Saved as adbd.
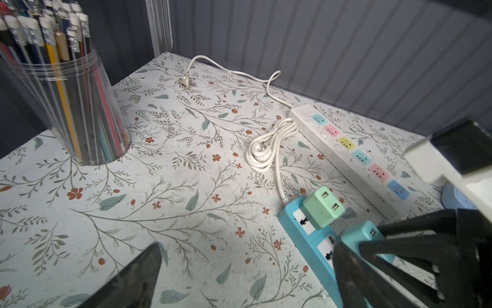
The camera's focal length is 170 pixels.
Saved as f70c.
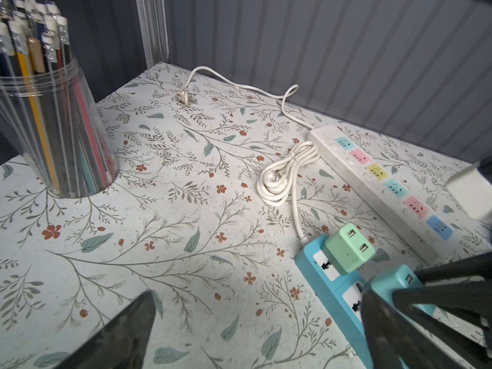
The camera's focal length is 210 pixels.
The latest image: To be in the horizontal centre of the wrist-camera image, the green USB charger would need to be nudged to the left.
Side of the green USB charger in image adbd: right.
